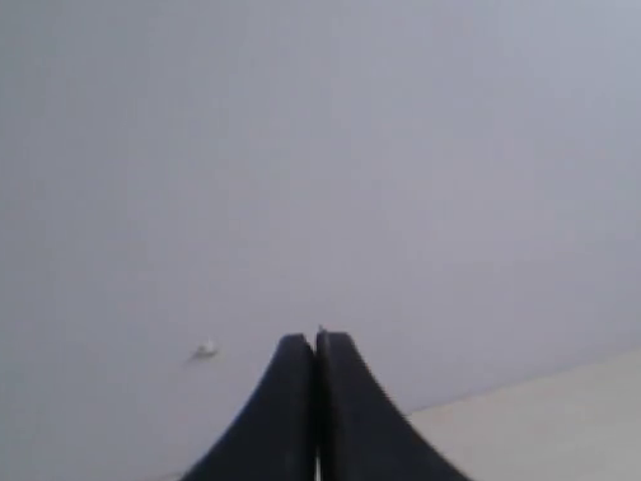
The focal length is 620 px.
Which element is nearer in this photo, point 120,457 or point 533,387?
point 120,457

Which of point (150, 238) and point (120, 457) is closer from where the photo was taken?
point (150, 238)

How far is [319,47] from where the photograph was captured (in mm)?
557

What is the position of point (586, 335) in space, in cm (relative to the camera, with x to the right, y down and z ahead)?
(32.9, 11.7, 79.4)

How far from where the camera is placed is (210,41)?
517 mm

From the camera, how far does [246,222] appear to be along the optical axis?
58.6 centimetres

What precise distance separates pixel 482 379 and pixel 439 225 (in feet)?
0.681

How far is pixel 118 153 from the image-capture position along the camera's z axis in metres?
0.519

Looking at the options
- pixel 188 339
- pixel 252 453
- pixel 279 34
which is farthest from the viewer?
pixel 188 339

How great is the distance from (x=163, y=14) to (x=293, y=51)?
116 mm

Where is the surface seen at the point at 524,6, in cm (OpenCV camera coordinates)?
(20.2, -23.2, 62.0)

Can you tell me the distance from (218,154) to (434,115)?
0.223 m

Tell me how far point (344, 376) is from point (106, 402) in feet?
1.807

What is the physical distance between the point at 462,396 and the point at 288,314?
0.248 meters

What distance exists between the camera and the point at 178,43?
0.507 metres

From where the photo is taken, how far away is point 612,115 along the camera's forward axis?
0.710m

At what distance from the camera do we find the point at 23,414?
56.5 cm

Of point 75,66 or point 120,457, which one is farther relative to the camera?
point 120,457

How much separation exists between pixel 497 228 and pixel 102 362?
0.432 meters

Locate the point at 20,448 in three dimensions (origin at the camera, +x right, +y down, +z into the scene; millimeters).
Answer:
(-270, 187, 574)

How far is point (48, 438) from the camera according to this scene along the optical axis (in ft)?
1.908

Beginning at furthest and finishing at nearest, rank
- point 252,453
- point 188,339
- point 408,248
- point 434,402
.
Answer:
point 434,402 → point 408,248 → point 188,339 → point 252,453

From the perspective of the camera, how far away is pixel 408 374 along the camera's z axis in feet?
2.346
